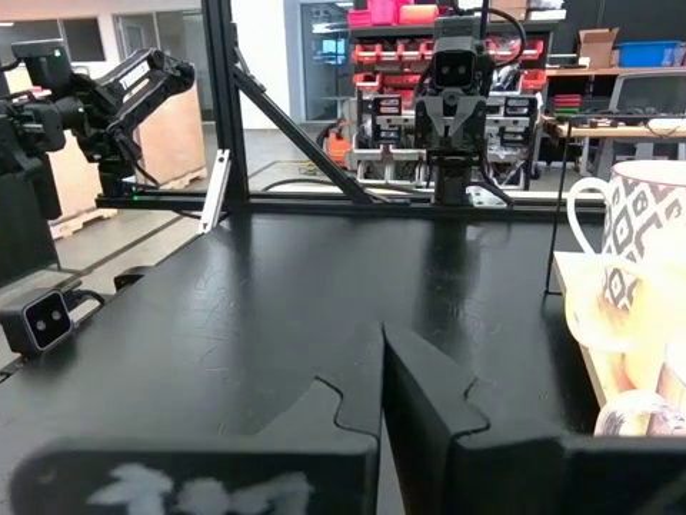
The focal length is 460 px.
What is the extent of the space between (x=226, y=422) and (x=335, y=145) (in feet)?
7.924

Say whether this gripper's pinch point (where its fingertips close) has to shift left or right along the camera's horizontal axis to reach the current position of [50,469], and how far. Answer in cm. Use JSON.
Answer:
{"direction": "left", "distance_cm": 3.2}

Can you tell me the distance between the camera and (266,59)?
374.5cm

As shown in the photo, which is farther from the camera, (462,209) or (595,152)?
(595,152)

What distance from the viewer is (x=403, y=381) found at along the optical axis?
82 millimetres

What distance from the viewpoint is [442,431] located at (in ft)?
0.208

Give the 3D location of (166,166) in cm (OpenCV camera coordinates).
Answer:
(-112.2, -57.6, 296.3)

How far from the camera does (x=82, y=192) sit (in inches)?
100.51

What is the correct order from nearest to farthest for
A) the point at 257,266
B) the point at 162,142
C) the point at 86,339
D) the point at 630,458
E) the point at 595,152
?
the point at 630,458 → the point at 86,339 → the point at 257,266 → the point at 595,152 → the point at 162,142

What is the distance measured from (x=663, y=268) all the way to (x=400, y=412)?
18.8 centimetres

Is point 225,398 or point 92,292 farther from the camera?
point 92,292

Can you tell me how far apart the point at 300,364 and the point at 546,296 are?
249 millimetres

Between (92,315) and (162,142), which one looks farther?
(162,142)

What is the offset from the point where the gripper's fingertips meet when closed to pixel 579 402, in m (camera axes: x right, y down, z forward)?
(0.152, 0.079, 0.210)

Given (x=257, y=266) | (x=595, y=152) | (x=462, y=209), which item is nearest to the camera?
(x=257, y=266)

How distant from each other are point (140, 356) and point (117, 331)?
0.051m

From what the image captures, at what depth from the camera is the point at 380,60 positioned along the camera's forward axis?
1.636 meters

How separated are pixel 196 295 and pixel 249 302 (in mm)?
59

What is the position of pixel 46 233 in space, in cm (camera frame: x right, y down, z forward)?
(-142.5, -11.3, 221.7)

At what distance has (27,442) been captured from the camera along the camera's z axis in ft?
0.947

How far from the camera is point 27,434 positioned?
296 mm

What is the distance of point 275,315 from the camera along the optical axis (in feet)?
1.408

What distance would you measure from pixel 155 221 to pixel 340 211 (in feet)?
7.454

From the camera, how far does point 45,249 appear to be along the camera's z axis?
7.252ft

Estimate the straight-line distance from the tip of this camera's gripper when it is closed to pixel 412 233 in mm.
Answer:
506

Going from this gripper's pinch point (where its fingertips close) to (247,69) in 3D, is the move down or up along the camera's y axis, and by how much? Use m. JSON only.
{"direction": "up", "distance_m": 0.279}

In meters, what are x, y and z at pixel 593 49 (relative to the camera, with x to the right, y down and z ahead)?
(1.192, -0.989, 2.240)
